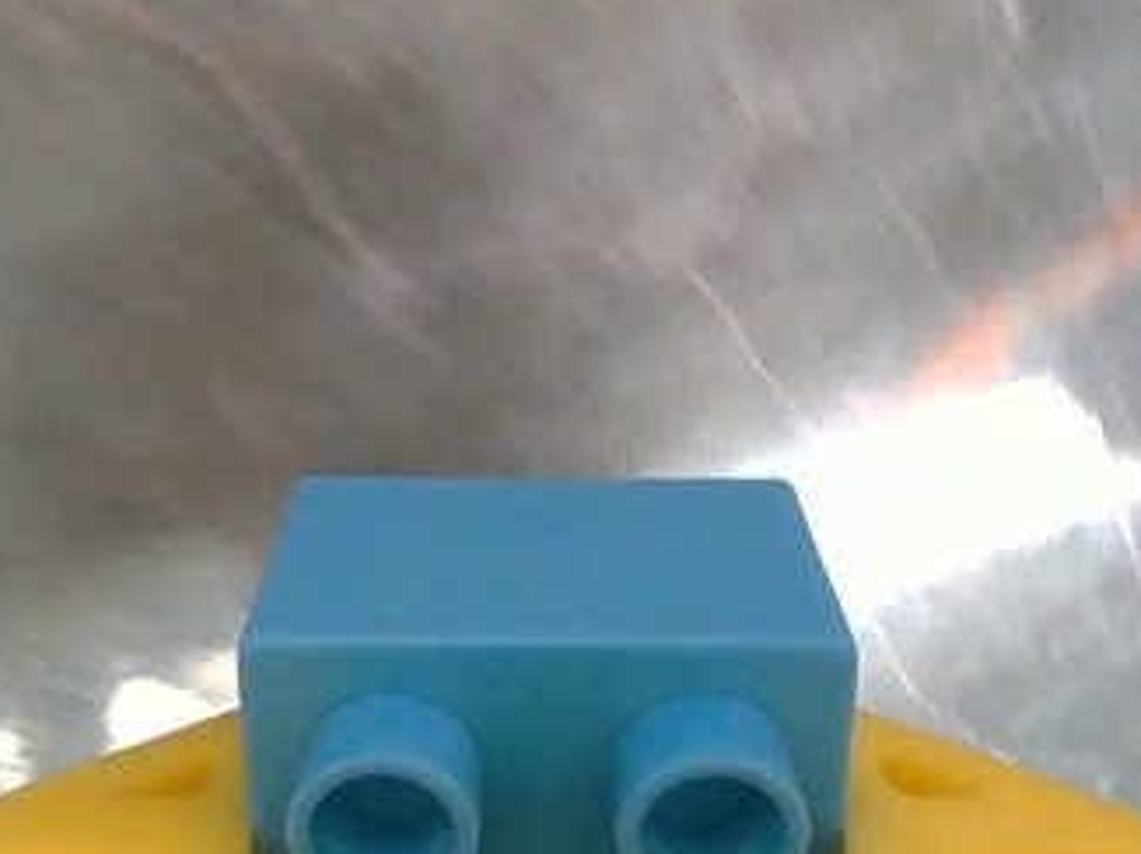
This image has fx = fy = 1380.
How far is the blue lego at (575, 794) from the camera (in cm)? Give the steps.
Physical size: about 3.0 cm
Endpoints: (250, 794), (845, 794)
Apparent size = 845 - 250 = 595 px
Distance = focal length * physical size / apparent size = 1380 * 3.0 / 595 = 7.0 cm
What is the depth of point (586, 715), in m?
0.066
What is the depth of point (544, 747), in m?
0.066
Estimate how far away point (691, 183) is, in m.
0.127
